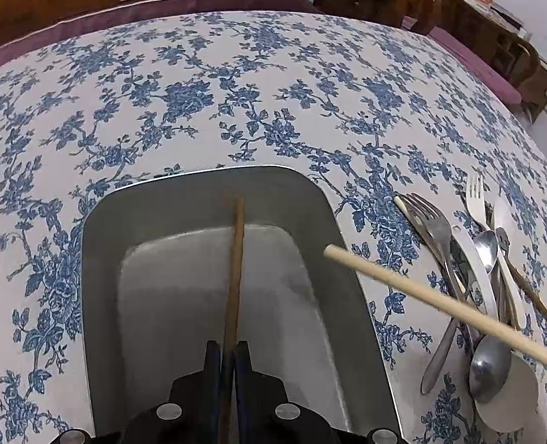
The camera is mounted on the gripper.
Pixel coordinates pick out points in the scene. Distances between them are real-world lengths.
The estimated distance from point [185, 410] to point [26, 268] is 17.1 centimetres.
Between point [324, 314] and point [127, 147], the one that lies farther from the camera is point [127, 147].
From where the picture was taken, point [185, 410] is about 7.2 centimetres away.
The extra depth of point [421, 104] over point [383, 365] is 23.6 centimetres.
Behind point [26, 268], at a greater camera distance, sits point [292, 154], by 8.9 centimetres.
